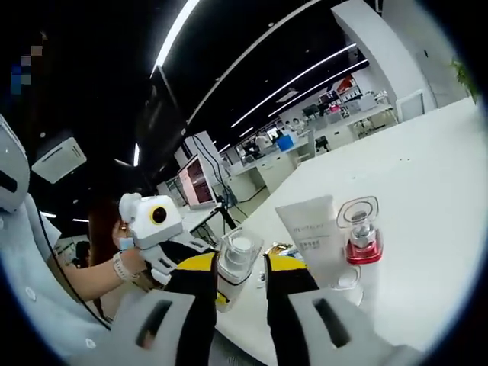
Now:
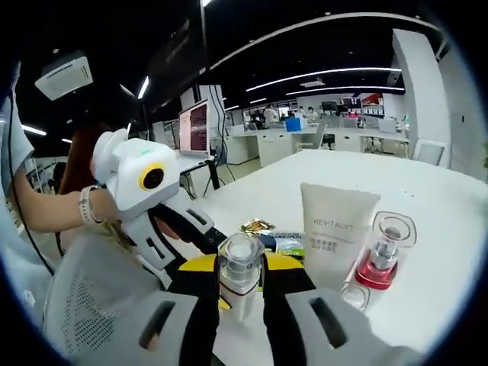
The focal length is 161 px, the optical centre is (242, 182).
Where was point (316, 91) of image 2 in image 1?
[293, 101]
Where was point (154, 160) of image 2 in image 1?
moved
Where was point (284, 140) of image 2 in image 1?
[282, 161]
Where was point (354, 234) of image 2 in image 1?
[327, 229]
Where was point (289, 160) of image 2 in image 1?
[291, 178]
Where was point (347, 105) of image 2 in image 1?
[326, 102]
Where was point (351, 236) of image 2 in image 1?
[326, 231]
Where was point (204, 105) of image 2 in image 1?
[196, 160]
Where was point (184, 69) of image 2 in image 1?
[168, 133]
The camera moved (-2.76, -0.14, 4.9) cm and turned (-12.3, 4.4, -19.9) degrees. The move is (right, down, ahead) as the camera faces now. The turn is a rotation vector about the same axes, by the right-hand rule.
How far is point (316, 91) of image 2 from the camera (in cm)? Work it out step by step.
Same point in image 1: (293, 101)
Lens distortion: too large to triangulate
Estimated depth ≈ 466.3 cm
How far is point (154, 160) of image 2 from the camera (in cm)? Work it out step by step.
Same point in image 1: it moved, so can't triangulate
Estimated depth ≈ 12.0 cm
